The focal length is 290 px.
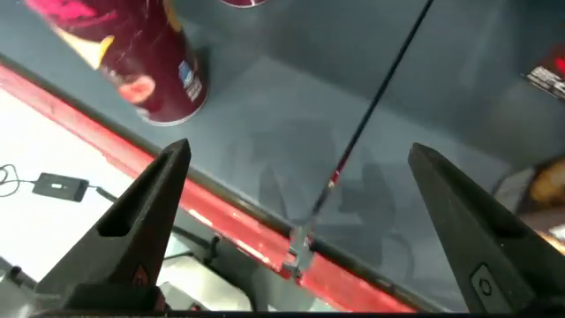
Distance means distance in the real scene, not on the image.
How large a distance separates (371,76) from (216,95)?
141 millimetres

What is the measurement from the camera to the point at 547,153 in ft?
0.732

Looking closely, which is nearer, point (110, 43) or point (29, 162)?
point (110, 43)

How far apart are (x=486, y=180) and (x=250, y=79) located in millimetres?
212

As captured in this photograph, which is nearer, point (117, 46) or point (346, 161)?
point (117, 46)

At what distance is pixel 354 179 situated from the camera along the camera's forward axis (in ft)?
0.736

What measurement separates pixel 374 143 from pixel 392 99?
4.7cm

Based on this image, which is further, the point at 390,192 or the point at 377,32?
the point at 377,32

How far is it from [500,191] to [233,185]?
0.661 feet

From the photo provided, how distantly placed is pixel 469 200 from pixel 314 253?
0.452ft

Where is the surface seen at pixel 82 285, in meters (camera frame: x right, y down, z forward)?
(-0.041, 0.027, 0.060)

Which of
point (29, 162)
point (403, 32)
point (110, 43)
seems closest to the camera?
point (110, 43)

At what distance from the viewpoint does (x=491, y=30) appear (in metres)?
0.273

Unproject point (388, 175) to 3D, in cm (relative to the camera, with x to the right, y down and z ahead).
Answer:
(8.5, 1.3, 22.4)

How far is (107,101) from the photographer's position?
10.31 inches

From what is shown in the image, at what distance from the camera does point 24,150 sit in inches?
50.44

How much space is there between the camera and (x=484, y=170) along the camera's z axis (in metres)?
0.221

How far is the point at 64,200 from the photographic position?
1.220 m

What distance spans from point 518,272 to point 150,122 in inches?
10.00

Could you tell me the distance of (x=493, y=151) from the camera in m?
0.227

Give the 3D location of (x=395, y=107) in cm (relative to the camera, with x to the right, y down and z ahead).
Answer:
(10.0, -4.4, 24.7)

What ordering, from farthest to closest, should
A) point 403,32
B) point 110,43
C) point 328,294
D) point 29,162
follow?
point 29,162, point 403,32, point 328,294, point 110,43

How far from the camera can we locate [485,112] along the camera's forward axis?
24.0cm
